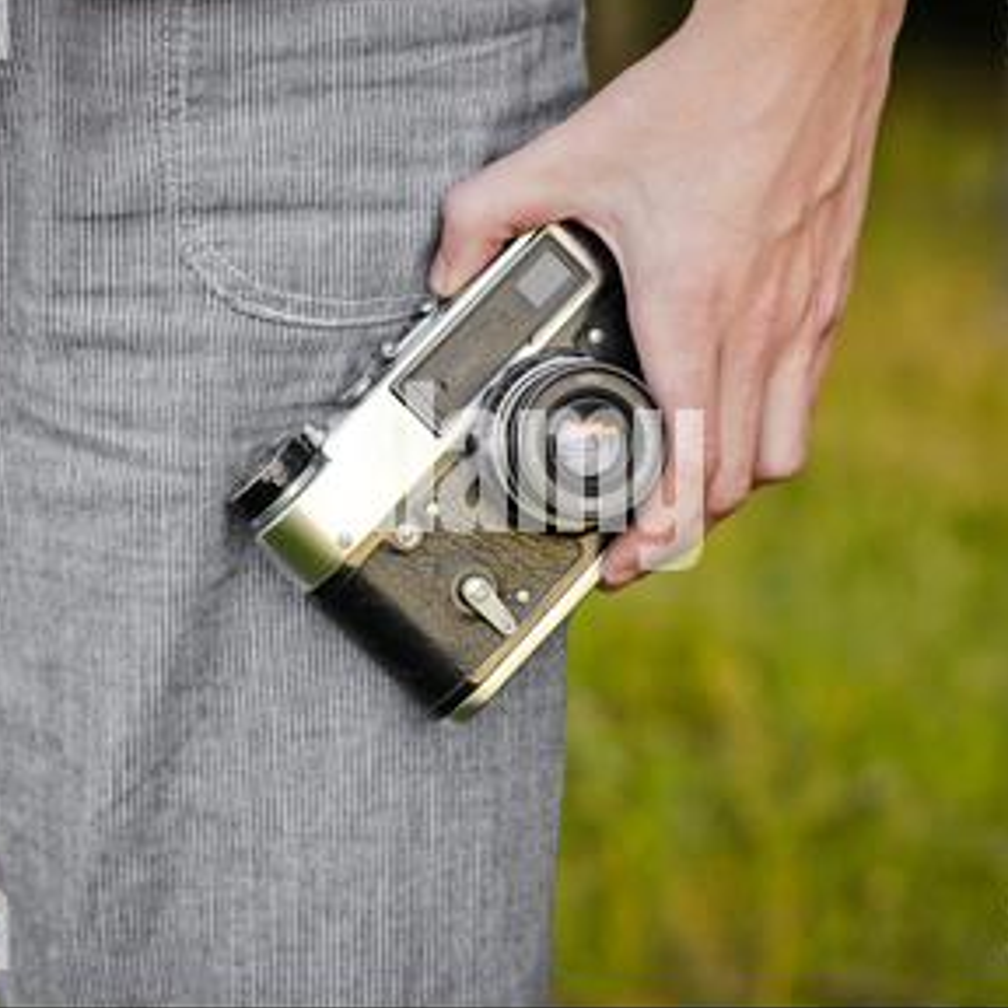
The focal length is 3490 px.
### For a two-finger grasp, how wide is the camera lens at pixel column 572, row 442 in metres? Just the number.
0.048

